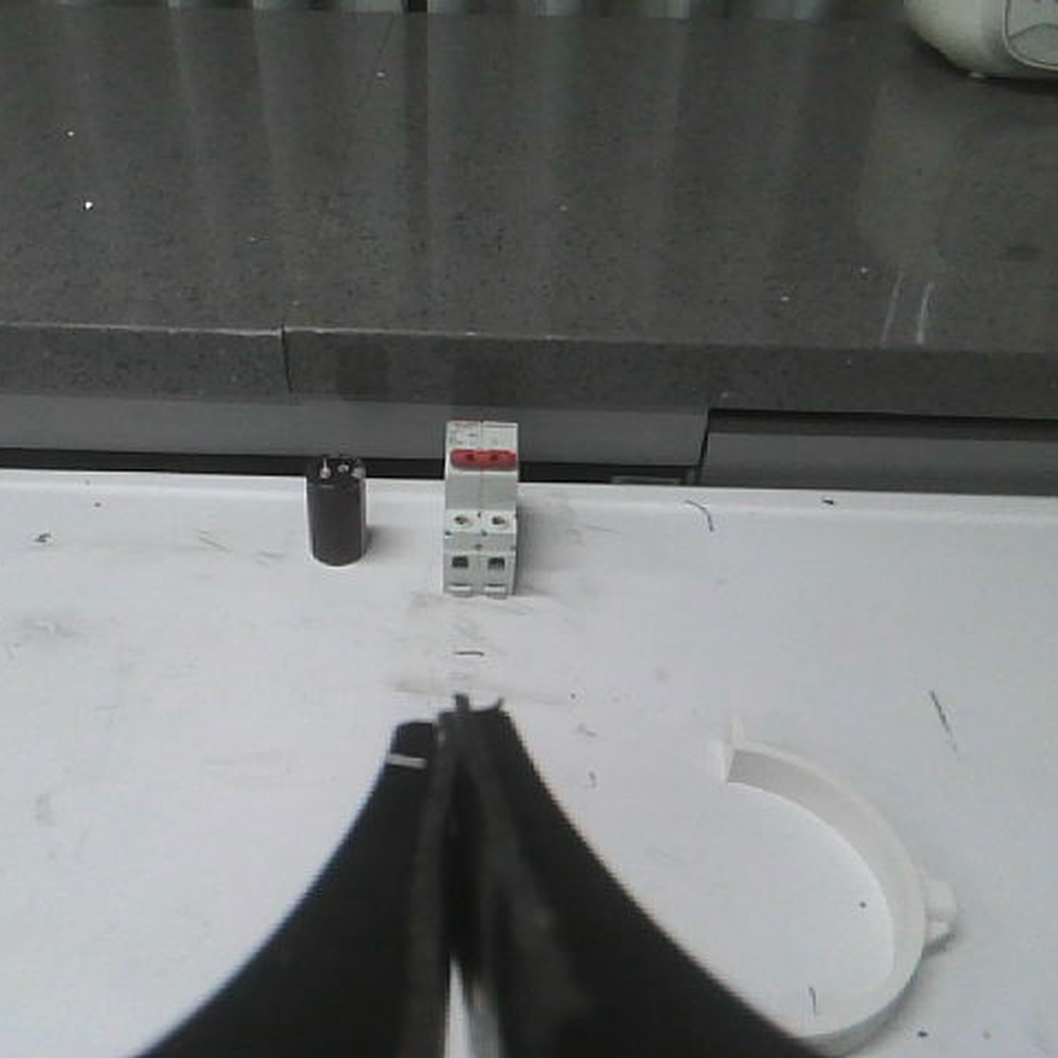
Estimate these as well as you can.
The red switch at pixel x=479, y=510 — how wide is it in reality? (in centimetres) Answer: around 3.5 cm
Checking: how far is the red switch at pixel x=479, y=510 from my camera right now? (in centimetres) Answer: around 52.4 cm
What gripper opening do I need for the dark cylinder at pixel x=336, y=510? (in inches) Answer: around 1.1 in
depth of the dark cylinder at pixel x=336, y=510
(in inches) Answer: around 21.3 in
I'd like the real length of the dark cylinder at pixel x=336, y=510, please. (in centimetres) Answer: around 5.8 cm
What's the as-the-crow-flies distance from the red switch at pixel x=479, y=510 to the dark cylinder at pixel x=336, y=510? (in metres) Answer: around 0.073 m
